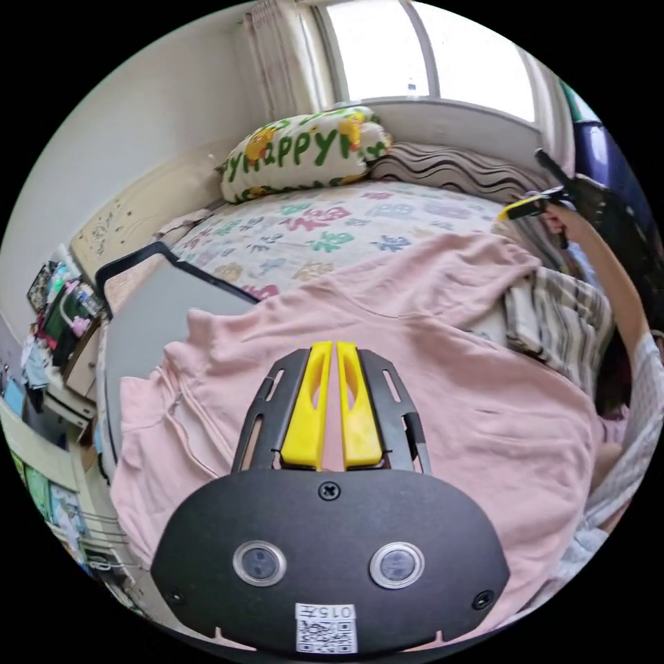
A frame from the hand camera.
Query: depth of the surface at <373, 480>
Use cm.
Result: Roughly 4.8 centimeters.
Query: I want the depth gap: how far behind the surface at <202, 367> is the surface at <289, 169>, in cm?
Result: Approximately 56.9 centimeters.
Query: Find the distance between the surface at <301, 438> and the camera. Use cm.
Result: Close to 6.7 centimeters.
